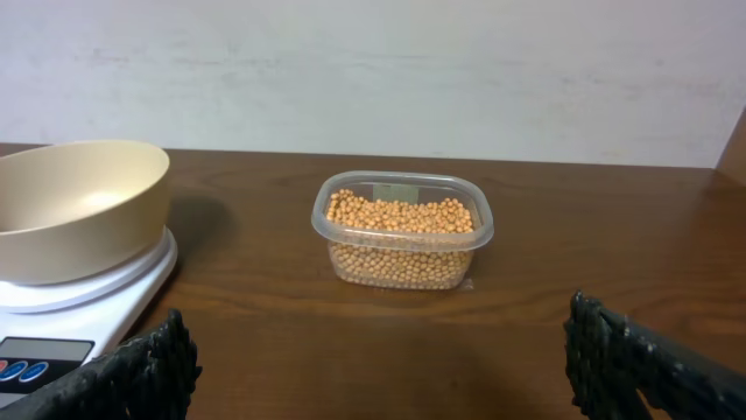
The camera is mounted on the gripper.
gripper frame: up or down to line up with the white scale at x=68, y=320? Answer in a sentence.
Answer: Go down.
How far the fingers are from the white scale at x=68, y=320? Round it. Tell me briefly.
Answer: 30 centimetres.
